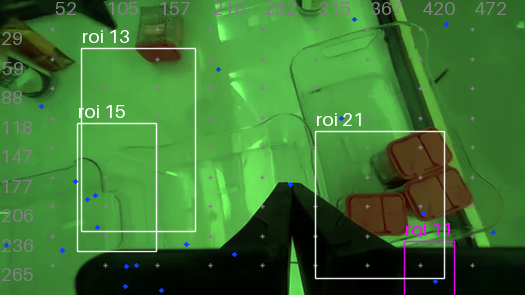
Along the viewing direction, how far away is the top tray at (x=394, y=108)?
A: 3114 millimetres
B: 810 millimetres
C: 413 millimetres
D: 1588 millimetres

C

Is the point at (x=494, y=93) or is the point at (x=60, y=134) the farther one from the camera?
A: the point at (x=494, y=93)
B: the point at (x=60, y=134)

A

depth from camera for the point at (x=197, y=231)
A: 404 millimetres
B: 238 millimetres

A

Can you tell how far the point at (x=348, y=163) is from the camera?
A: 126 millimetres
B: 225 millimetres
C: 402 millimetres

C

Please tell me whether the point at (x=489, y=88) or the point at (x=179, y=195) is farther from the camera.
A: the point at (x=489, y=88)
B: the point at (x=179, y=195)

A

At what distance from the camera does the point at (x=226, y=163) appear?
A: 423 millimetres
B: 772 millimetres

A

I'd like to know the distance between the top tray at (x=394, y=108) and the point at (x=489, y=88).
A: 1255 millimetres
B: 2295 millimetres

A

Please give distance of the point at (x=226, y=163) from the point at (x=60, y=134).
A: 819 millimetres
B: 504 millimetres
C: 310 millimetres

C

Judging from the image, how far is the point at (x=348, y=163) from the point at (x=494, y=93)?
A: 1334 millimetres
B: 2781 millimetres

A

